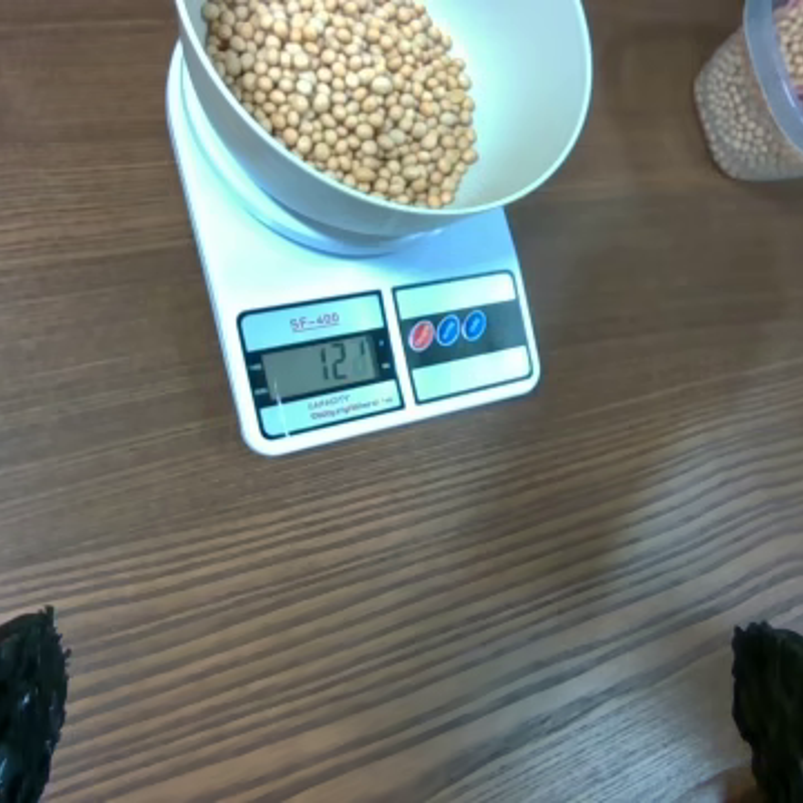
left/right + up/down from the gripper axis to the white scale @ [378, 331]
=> 0.018 meters left, 0.043 meters down
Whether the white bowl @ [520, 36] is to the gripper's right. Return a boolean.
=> true
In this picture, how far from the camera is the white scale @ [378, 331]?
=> 0.328 meters
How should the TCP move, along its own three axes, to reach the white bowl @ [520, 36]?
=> 0.046 meters right, 0.077 meters up, 0.288 meters forward
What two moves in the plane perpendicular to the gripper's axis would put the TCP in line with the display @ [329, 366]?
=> 0.039 meters left, 0.053 meters down
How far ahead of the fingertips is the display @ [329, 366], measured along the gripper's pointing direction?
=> 0.221 meters
